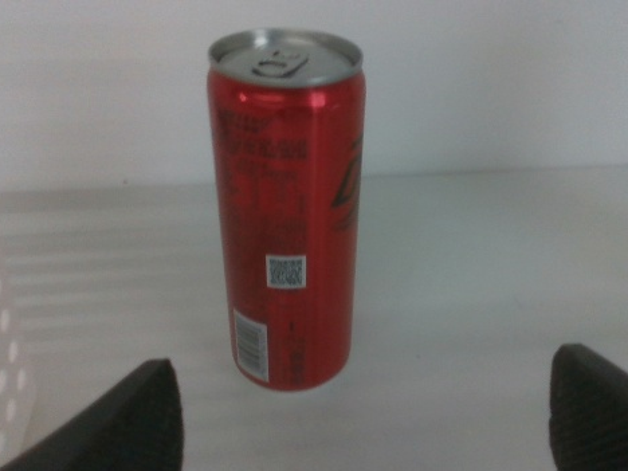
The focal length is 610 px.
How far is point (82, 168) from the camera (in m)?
0.427
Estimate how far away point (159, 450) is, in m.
0.106
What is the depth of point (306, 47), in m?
0.210
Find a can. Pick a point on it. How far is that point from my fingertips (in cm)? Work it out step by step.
Where the fingertips would meet: pixel (369, 399), depth: about 11.9 cm
Can: pixel (285, 89), depth: about 18.3 cm
Ahead = object depth - fingertip depth = 18.3 - 11.9 = 6.4 cm
Right of the fingertips: about -2.3 cm
Down from the fingertips: about -7.7 cm
Total distance = sqrt(ahead^2 + right^2 + down^2) = sqrt(6.4^2 + (-2.3)^2 + (-7.7)^2) = 10.3 cm
